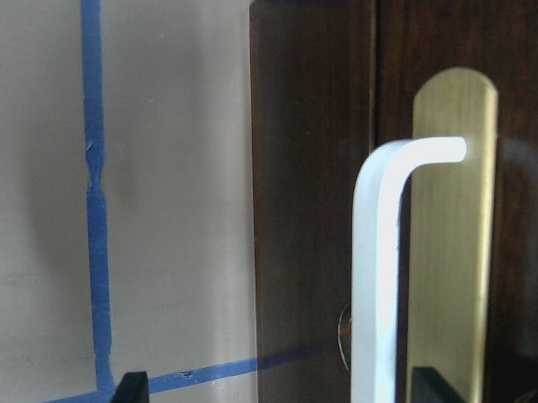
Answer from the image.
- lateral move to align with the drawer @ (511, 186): 6.6 centimeters right
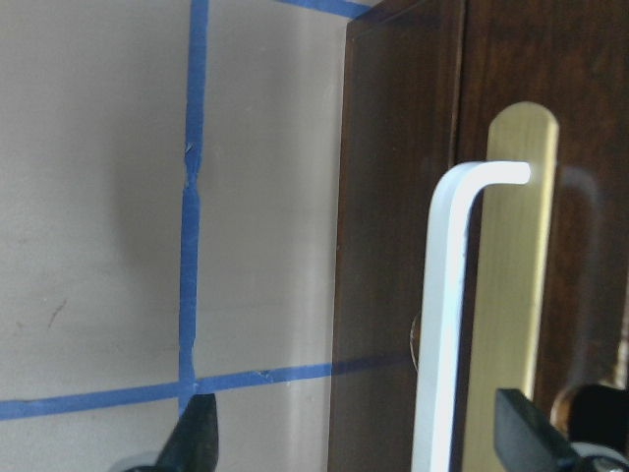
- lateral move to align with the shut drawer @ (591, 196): 7.6 centimeters right
